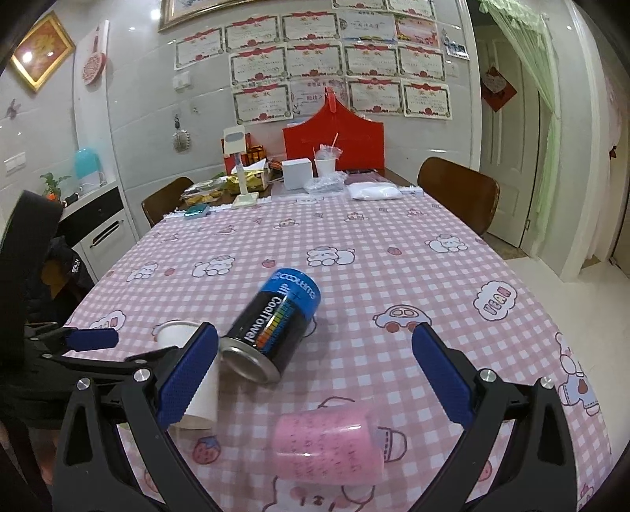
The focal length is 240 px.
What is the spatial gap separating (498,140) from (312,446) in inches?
92.55

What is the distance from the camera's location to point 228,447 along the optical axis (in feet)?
0.50

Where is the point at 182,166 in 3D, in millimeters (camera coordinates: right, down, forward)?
(-701, -481, 1098)

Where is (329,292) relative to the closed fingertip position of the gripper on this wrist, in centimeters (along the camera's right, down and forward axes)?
(2.0, 1.2, 19.4)

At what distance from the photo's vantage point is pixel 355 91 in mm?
942

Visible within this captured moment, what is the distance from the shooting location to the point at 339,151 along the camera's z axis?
0.74 metres

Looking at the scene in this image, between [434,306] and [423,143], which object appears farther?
[423,143]

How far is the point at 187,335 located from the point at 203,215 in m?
0.54

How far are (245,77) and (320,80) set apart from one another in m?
0.36

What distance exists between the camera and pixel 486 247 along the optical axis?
1.232 ft

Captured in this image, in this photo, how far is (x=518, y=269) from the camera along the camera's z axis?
138.5cm

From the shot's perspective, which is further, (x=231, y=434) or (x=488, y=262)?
(x=488, y=262)

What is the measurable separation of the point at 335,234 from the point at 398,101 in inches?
37.11

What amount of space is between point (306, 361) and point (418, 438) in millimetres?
137

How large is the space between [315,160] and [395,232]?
0.44m

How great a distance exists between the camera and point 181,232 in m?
0.57

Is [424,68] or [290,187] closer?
[290,187]

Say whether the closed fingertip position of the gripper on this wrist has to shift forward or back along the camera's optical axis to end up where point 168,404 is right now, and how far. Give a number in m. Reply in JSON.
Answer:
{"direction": "back", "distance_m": 0.067}

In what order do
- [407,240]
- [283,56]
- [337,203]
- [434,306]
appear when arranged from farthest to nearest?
[283,56] > [337,203] > [407,240] > [434,306]

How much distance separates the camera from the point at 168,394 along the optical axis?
63 mm

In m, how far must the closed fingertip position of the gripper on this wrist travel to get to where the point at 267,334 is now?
0.08

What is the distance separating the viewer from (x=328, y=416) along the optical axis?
5.30 inches

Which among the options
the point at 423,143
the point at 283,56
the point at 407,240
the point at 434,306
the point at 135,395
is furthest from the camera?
the point at 423,143

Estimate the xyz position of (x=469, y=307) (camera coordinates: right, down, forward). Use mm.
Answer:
(202, 65, 264)

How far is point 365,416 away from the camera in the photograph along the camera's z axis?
0.13 meters

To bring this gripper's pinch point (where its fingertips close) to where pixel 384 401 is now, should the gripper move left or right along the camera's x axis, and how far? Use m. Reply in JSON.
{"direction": "right", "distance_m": 0.062}

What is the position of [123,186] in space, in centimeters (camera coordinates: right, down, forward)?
(-118.2, -43.3, 111.8)
